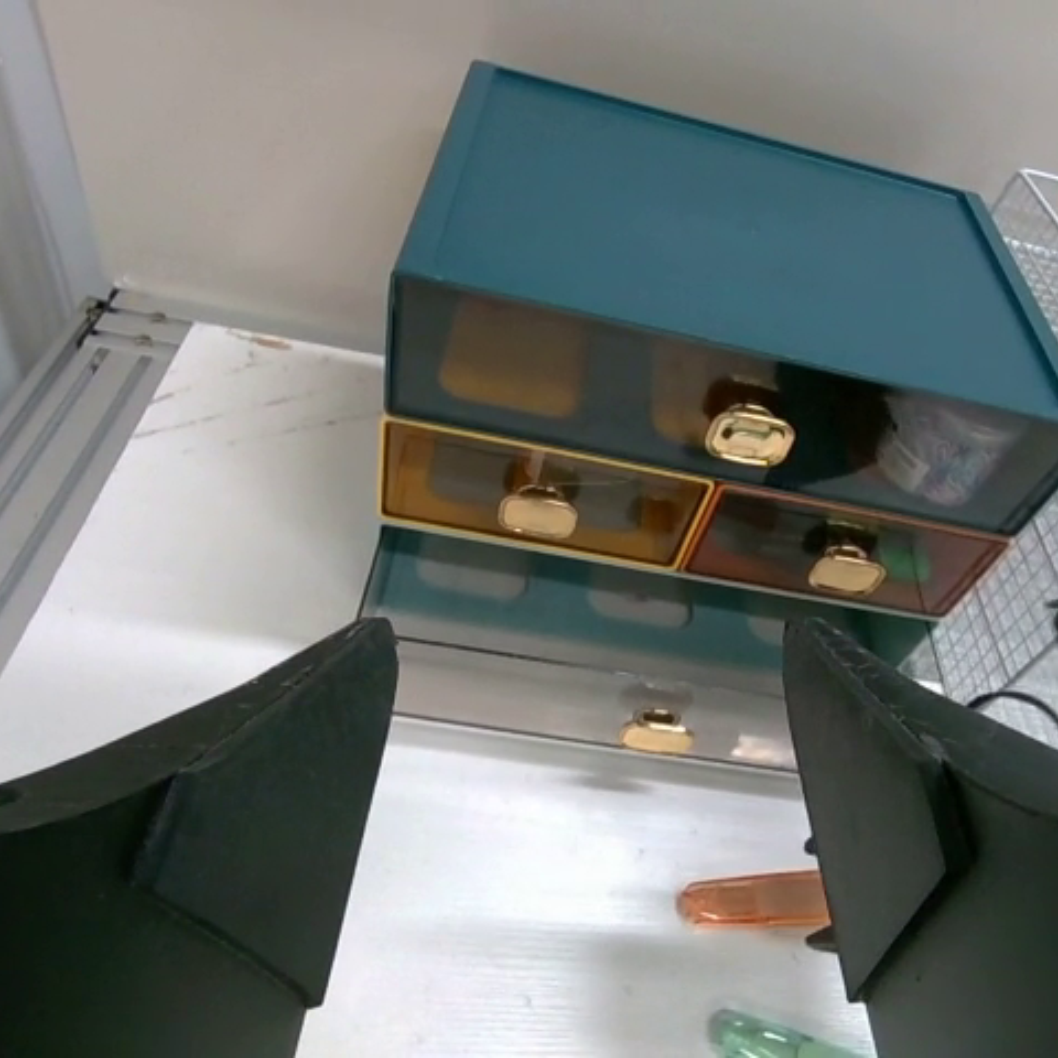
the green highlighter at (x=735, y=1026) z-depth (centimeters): 40.3
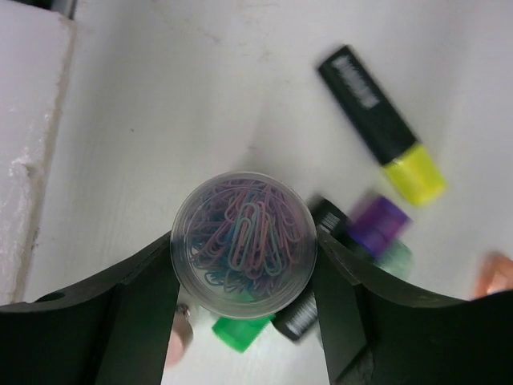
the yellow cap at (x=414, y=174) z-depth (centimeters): 18.5
